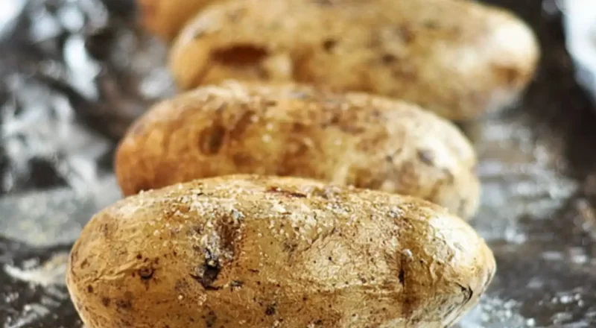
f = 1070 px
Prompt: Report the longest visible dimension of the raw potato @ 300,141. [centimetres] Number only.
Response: 11.8

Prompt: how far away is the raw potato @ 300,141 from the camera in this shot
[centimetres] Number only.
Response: 36.2

